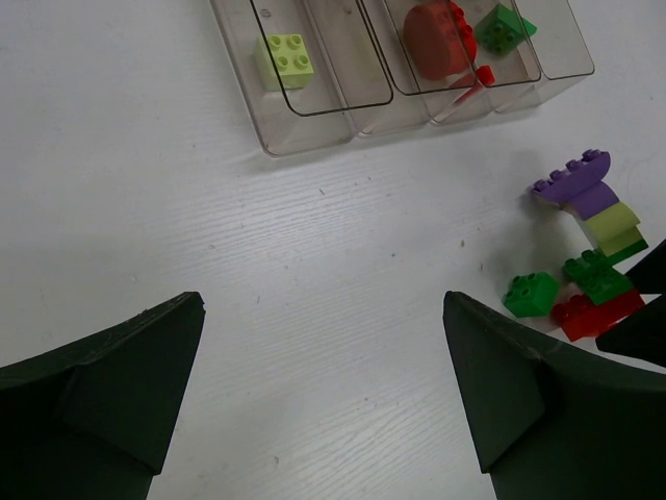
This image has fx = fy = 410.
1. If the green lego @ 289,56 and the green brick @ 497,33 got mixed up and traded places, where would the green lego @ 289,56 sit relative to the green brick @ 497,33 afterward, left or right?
Right.
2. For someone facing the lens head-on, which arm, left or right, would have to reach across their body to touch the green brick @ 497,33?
Right.
